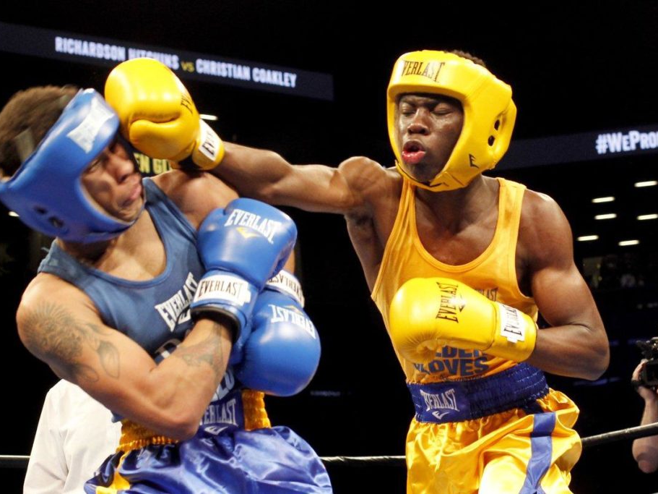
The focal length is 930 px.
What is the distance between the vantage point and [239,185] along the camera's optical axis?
83.5 inches

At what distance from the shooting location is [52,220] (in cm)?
154

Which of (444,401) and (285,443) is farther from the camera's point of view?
(444,401)

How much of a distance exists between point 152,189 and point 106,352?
38 centimetres

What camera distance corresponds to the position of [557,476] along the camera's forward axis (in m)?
2.32

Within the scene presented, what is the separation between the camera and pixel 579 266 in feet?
33.1

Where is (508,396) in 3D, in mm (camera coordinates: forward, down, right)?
(2387, 383, 460)

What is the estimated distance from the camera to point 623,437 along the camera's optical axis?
3037mm

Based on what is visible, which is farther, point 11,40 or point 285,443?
point 11,40

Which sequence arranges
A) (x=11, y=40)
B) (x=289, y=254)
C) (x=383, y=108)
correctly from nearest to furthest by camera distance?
1. (x=289, y=254)
2. (x=11, y=40)
3. (x=383, y=108)

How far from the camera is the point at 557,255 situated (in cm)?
238

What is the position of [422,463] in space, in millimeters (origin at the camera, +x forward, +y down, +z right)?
(2436, 567, 246)

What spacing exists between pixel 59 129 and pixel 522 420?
54.6 inches

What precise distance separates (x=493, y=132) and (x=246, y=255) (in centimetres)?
100

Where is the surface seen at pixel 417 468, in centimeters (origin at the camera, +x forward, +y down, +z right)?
(246, 58, 23)

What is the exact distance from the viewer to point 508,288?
238cm

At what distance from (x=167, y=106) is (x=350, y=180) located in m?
0.81

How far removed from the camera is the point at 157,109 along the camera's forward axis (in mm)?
1710

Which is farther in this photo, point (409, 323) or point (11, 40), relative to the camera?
point (11, 40)

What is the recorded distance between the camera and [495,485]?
7.27 feet

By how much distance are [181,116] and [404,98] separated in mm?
787

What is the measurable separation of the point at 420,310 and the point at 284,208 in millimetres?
7310

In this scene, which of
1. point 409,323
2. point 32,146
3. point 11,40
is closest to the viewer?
point 32,146
